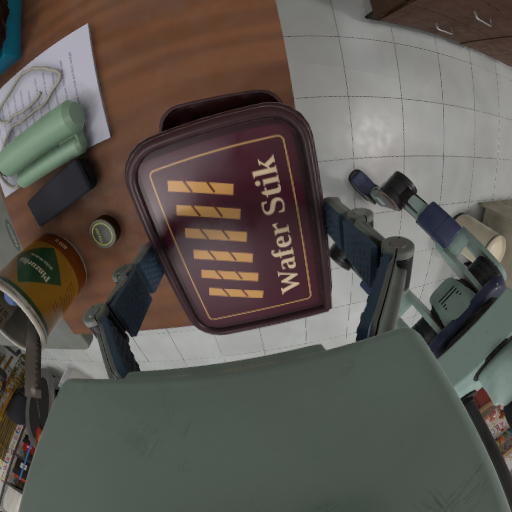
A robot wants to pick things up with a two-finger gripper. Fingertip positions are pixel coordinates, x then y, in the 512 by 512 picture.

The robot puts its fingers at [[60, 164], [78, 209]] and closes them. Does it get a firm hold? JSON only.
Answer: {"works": false, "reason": "blocked"}

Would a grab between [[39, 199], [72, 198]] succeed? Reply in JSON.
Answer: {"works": false, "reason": "too_narrow"}

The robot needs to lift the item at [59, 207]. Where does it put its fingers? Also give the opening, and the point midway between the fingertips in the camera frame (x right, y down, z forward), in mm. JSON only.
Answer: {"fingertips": [[52, 175], [74, 208]], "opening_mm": 76, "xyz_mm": [-327, -109, 324]}

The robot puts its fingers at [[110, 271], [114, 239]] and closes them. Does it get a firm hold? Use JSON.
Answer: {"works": false, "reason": "finger_hits_object"}

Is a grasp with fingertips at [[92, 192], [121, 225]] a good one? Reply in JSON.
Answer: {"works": false, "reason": "finger_hits_object"}

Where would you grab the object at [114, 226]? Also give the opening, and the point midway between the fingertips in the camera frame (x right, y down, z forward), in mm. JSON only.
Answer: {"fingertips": [[93, 213], [121, 246]], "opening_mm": 75, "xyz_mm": [-252, -44, 369]}

